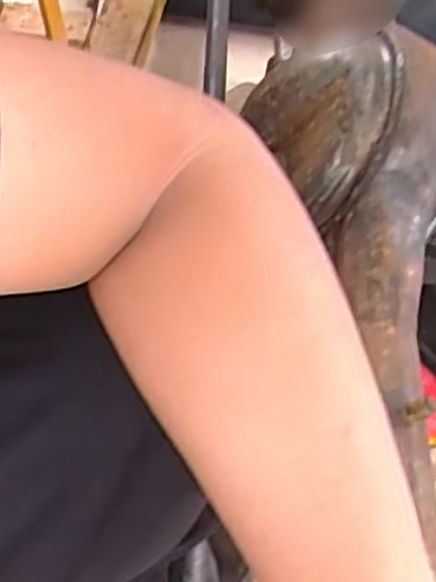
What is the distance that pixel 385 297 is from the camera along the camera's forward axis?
62.2 cm

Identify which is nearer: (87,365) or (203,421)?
(203,421)

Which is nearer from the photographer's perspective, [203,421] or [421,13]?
[203,421]

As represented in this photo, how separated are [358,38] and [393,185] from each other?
309mm

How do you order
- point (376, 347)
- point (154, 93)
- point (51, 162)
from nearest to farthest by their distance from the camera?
point (51, 162) → point (154, 93) → point (376, 347)

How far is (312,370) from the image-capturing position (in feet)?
0.974

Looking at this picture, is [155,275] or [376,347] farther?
[376,347]

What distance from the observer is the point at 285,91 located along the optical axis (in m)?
0.686

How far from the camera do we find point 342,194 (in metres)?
0.661

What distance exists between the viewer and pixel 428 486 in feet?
1.811

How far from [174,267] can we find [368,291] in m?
0.358

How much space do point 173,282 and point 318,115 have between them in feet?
1.374

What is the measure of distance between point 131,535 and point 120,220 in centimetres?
15.1

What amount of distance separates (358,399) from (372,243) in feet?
1.150

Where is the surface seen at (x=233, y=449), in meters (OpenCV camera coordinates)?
(0.006, 0.059, 0.293)

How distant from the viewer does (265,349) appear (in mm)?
292

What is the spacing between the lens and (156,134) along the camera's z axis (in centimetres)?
29.2

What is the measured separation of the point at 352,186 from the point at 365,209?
2.4 centimetres

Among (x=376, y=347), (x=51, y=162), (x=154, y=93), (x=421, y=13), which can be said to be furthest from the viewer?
(x=421, y=13)

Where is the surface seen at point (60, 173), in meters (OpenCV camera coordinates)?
(-0.055, -0.041, 0.278)

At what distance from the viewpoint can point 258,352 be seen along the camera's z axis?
0.292 meters

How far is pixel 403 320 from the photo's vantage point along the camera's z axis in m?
0.612

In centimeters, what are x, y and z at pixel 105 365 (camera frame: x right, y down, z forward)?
(-4.6, 3.1, 32.8)
